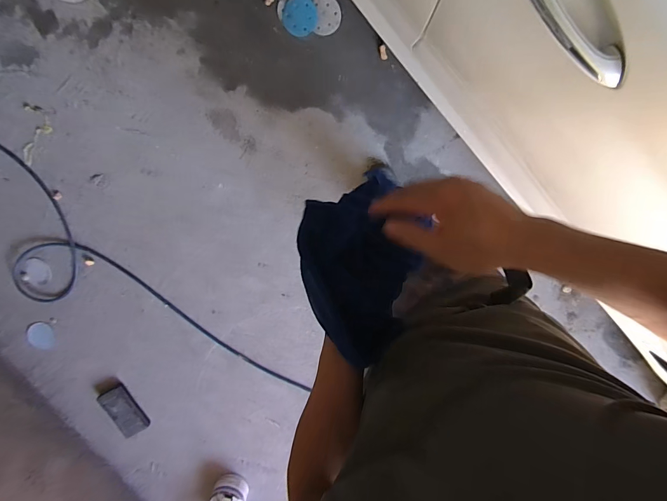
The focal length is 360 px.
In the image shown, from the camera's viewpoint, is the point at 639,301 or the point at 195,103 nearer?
the point at 639,301

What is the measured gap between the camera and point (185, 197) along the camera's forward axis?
1314 mm

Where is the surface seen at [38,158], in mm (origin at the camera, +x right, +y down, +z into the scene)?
(-1037, -323, 1260)

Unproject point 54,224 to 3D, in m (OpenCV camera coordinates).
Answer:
(-1.020, -0.096, 1.310)

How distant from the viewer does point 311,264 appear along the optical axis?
1.490ft

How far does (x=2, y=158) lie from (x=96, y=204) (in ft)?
1.120

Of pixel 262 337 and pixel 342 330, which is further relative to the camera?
pixel 262 337

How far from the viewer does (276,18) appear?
123.8cm

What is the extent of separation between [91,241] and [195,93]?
65.6cm

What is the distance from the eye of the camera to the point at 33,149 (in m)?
1.265

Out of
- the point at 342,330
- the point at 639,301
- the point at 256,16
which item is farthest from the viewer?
the point at 256,16

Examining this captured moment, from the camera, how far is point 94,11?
4.153 feet

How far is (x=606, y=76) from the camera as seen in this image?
46.5 cm

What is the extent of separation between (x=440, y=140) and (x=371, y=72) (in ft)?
1.118

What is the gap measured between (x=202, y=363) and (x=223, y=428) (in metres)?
0.285

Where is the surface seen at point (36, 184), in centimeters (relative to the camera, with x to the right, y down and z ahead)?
(-109.8, -24.5, 132.6)

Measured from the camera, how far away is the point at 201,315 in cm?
136.1

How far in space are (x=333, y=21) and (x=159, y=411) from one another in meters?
1.556

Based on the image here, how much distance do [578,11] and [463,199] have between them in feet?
1.166

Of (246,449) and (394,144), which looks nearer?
(394,144)

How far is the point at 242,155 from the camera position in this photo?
1.294 meters

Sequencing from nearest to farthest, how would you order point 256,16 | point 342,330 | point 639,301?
1. point 639,301
2. point 342,330
3. point 256,16

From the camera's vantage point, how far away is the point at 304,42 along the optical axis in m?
1.242
